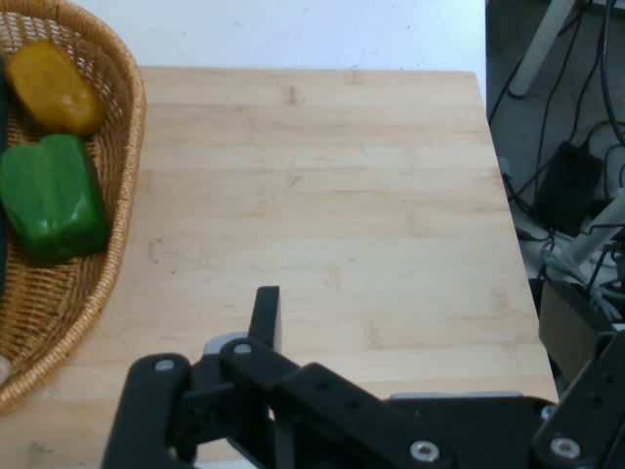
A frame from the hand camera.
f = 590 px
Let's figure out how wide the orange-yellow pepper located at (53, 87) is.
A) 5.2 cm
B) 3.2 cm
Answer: A
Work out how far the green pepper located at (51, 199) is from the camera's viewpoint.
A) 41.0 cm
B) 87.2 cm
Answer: A
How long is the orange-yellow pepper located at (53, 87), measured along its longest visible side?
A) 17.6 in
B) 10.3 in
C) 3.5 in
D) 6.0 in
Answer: C
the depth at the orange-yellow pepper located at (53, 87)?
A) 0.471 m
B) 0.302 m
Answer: A
